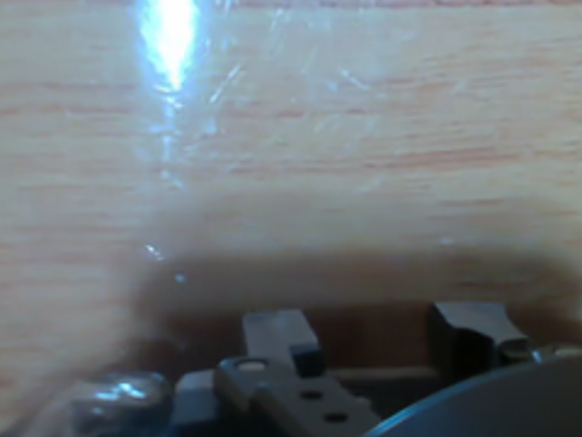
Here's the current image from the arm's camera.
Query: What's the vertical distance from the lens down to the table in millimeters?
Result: 243 mm.
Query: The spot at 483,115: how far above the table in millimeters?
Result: 0 mm.
